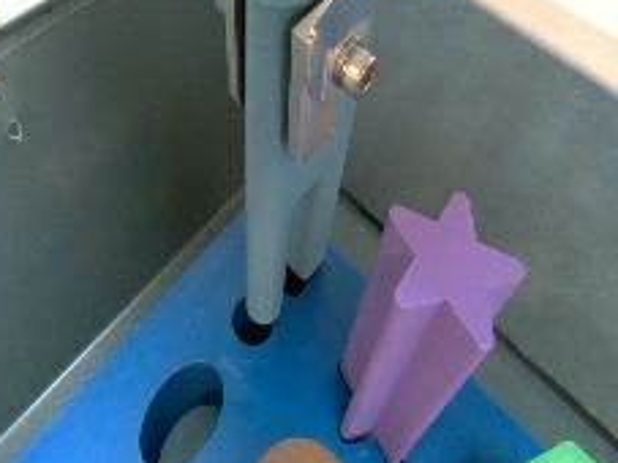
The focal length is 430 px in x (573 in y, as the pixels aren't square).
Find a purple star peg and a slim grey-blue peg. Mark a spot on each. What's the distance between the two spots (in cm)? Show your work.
Purple star peg: at (423, 325), depth ~ 13.7 cm
Slim grey-blue peg: at (279, 140), depth ~ 15.6 cm
Difference across the image ~ 6.5 cm
Depth difference = 15.6 - 13.7 = 1.9 cm
Straight-line distance = sqrt(difference across the image**2 + depth difference**2) = sqrt(6.5**2 + 1.9**2) = 6.8 cm
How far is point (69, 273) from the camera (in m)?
0.250
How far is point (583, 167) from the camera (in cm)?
25.3
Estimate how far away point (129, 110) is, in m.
0.249
